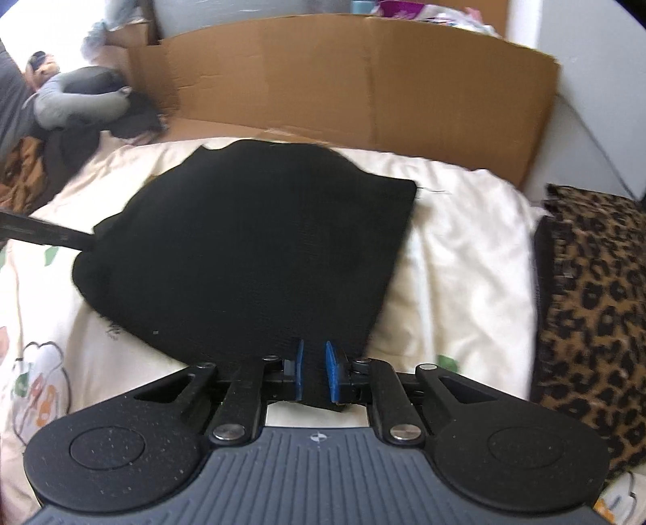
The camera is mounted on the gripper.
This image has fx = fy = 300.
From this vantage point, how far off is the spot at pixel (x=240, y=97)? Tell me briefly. 470 millimetres from the camera.
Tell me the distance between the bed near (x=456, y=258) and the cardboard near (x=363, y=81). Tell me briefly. 267 millimetres or so.
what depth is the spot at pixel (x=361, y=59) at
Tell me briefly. About 314 millimetres.
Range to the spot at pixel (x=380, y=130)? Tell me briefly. Looks like 391 millimetres.
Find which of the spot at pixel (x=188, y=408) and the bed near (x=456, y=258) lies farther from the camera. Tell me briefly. The bed near (x=456, y=258) is further away.
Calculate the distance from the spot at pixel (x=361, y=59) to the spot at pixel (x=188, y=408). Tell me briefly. Just about 411 millimetres.
